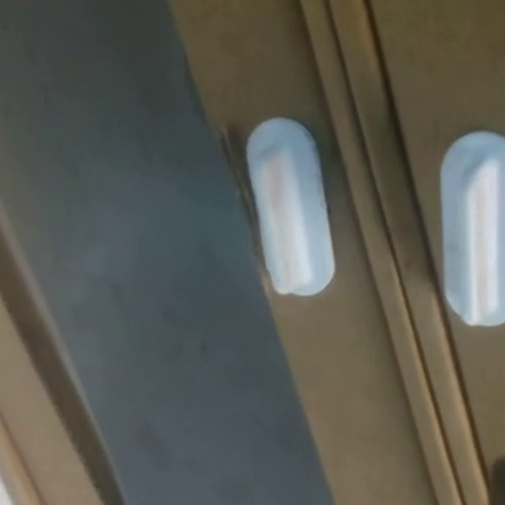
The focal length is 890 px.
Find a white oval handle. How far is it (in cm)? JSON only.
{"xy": [483, 167], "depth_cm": 15.9}
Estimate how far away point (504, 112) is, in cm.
15.8
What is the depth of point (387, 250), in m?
0.179
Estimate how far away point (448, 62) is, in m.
0.157
